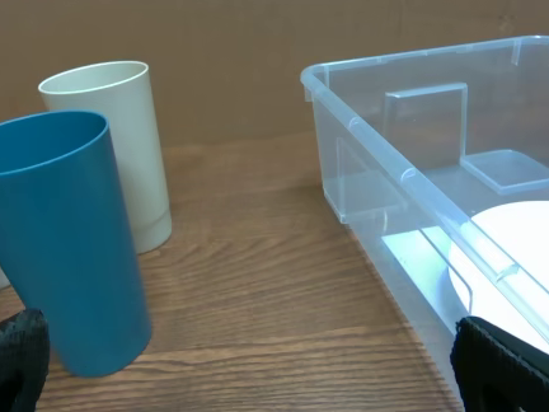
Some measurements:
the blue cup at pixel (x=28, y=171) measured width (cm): 7.6
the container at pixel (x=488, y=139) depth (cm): 46.9
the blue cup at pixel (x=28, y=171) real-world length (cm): 17.8
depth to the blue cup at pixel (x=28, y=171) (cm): 19.9
